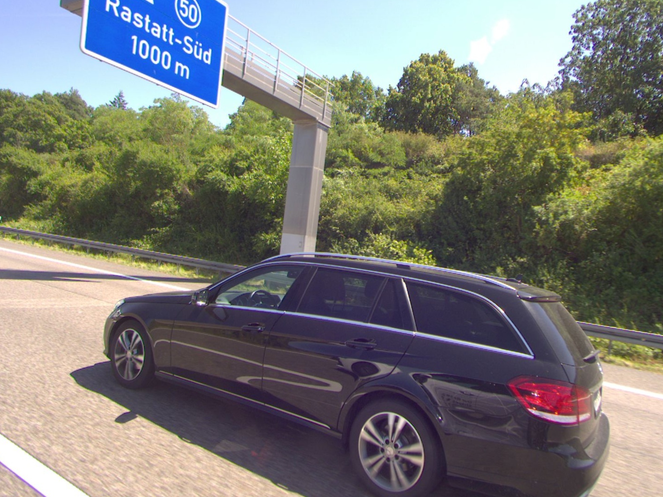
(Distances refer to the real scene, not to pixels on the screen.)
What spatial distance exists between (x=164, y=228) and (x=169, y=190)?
2.23 metres

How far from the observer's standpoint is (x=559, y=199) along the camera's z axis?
16260 mm

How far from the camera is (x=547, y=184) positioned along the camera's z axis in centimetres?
1718

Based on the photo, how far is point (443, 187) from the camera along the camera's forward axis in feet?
60.1

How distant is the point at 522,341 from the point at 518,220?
15704mm

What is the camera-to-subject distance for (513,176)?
18.2 meters

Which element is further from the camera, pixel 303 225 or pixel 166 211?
pixel 166 211

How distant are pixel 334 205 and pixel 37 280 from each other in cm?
1258

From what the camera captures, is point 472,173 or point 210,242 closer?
point 472,173

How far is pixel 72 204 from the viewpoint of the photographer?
32431 mm

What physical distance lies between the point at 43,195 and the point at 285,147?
84.7 ft

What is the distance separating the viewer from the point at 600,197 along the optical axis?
15846 millimetres

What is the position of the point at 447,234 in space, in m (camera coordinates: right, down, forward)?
(4.66, -0.53, 18.20)

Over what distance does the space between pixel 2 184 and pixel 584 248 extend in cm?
4698

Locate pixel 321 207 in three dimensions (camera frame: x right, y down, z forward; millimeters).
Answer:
(-407, -1819, 21638)

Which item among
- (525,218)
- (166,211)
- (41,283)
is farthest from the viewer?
(166,211)

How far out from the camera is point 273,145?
20.7m

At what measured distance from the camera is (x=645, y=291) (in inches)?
526

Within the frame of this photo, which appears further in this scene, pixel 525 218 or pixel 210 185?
pixel 210 185

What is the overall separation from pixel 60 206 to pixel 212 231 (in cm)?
1840

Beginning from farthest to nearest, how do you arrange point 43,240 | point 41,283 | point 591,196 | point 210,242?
1. point 43,240
2. point 210,242
3. point 591,196
4. point 41,283

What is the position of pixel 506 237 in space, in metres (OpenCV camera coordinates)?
(6.74, -0.42, 17.24)

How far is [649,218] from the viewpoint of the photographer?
48.3 ft
